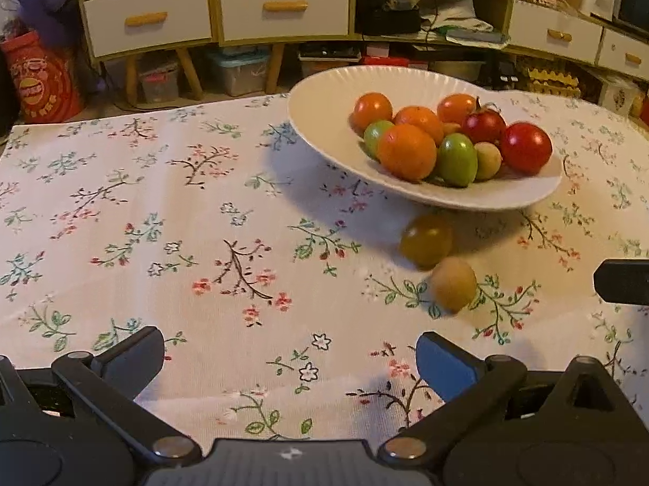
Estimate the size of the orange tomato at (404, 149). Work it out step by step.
Actual size ≈ 3.7 cm
Edges: (383, 134), (432, 170)
Size in pixels = √((432 - 383)² + (170 - 134)²) = 61 px
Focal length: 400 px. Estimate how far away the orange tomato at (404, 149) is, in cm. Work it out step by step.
Distance from the camera = focal length · actual size / size in pixels = 400 · 3.7 / 61 = 24.3 cm
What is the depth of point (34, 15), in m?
0.849
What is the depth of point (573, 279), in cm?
20.1
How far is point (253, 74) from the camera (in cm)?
110.7
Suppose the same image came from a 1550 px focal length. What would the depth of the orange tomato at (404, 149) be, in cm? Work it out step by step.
Distance from the camera = focal length · actual size / size in pixels = 1550 · 3.7 / 61 = 94.0 cm
